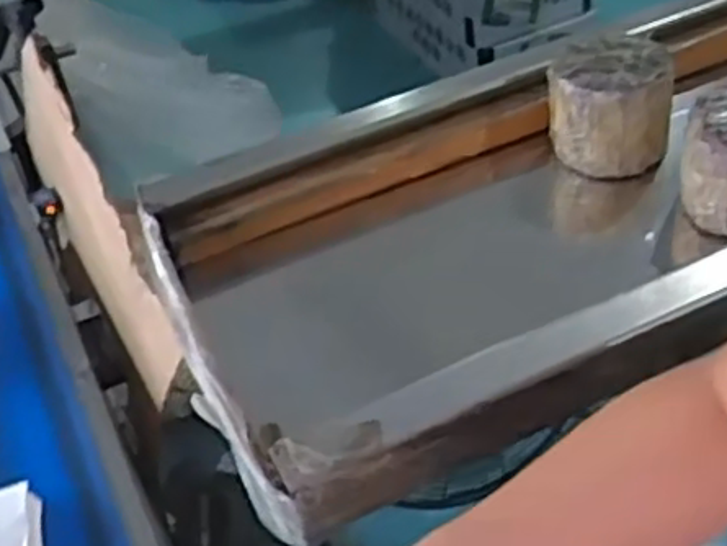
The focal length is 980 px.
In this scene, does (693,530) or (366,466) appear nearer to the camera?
(693,530)

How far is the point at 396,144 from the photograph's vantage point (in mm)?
757

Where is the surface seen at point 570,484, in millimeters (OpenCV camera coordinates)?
(92, 93, 430)

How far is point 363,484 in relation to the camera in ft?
1.690

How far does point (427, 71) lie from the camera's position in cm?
288.1

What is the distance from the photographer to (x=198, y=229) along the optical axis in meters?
0.718

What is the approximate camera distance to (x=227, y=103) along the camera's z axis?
1457 mm

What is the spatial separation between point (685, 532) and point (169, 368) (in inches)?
14.33

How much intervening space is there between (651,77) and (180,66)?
2.831ft

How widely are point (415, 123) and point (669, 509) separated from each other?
0.409m

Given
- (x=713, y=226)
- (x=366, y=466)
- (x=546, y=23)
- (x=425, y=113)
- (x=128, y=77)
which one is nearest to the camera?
(x=366, y=466)

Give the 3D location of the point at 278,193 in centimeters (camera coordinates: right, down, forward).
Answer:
(-6.3, -5.9, 73.6)

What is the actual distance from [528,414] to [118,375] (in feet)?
1.198

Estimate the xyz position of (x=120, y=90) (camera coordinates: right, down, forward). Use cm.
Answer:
(-32.3, -24.2, 131.7)

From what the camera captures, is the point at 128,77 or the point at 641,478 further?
the point at 128,77

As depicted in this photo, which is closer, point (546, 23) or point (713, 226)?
point (713, 226)

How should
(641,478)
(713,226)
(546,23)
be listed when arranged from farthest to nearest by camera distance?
(546,23)
(713,226)
(641,478)

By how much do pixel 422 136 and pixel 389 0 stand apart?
2.220 meters

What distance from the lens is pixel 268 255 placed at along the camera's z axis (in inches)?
29.04

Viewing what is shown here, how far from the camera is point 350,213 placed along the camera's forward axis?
2.467 feet

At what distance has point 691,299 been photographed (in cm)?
56.4

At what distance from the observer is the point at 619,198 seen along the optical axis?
73.6cm

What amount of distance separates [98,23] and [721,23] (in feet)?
2.637
